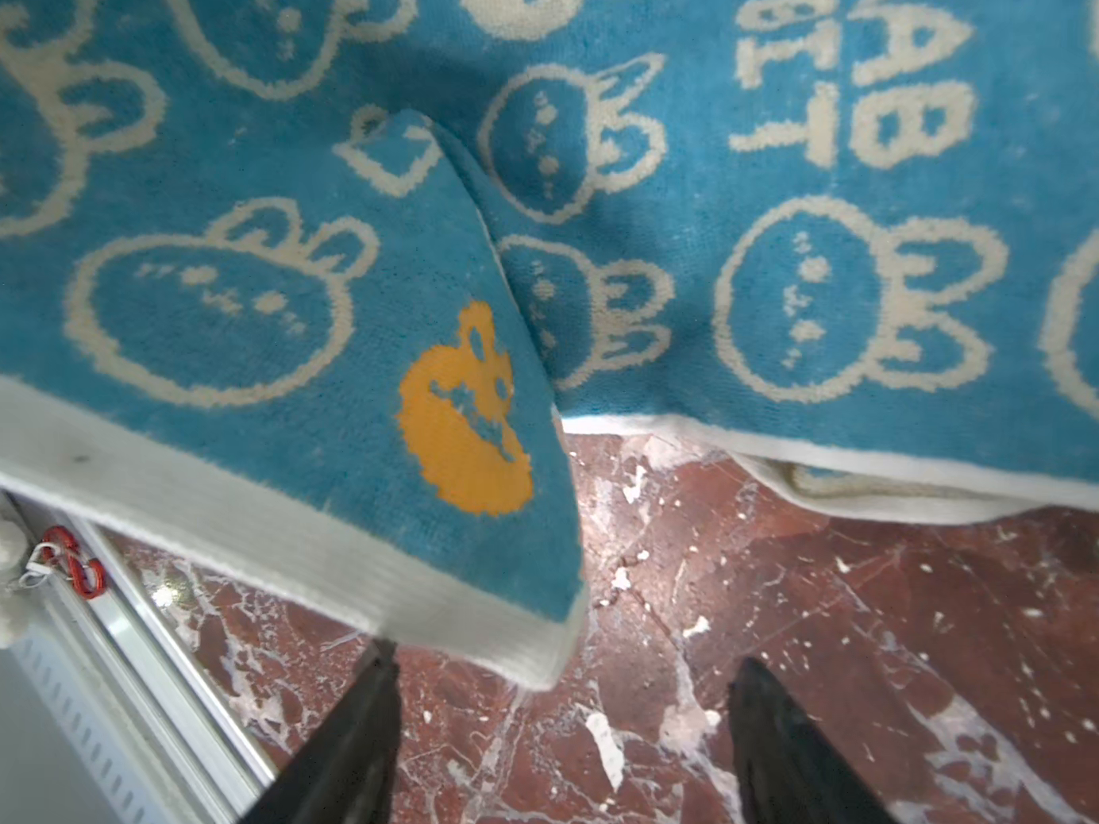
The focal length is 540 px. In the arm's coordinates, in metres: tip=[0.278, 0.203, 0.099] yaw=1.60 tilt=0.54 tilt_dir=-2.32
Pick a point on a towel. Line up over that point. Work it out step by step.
Towel: at (634, 197)
Spot straight below the gripper: (659, 510)
Gap right in the image ≈ -0.003 m
Gap up in the image ≈ 0.090 m
Image right, in the arm's axes = (cos(yaw), sin(yaw)) = (cos(1.60), sin(1.60)) = (-0.029, 1.000)
Image up, in the arm's axes = (-sin(yaw), cos(yaw)) = (-1.000, -0.029)
Move = gap right * image right + gap up * image up = -0.003 * (-0.029, 1.000) + 0.090 * (-1.000, -0.029) = (-0.090, -0.006) m
New position = tip + move = (0.278, 0.203) + (-0.090, -0.006) = (0.188, 0.197) m
Distance to move = sqrt((-0.090)^2 + (-0.006)^2) = 0.090 m
Lined up to begin with (within 0.02 m)? 0.090 >= 0.02, so no
